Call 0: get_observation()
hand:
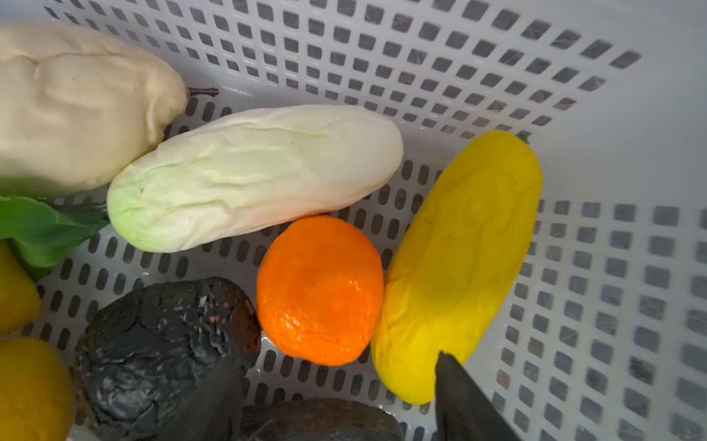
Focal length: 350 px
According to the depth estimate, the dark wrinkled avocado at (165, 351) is thirteen centimetres from the camera.
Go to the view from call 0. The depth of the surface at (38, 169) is twelve centimetres.
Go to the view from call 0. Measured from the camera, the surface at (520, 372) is eighteen centimetres away.
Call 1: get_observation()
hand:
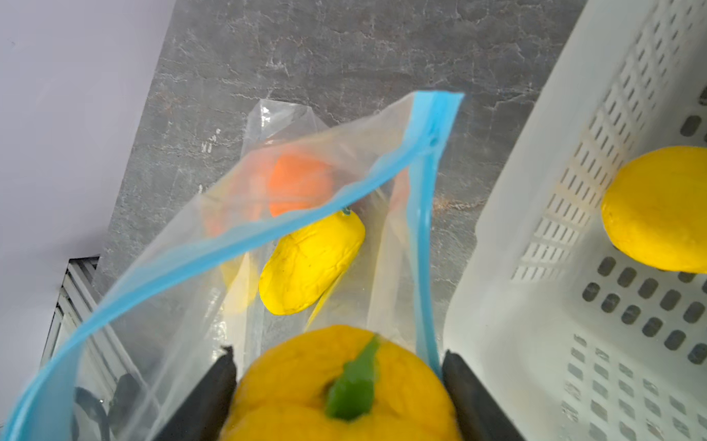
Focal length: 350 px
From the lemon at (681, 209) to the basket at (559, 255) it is five centimetres.
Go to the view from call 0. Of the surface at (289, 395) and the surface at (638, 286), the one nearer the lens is the surface at (638, 286).
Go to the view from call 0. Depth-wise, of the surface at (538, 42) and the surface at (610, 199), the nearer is the surface at (538, 42).
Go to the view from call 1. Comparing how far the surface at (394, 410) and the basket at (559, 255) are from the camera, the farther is the basket at (559, 255).
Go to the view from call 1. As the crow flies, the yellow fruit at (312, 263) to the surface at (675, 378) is twenty centimetres.
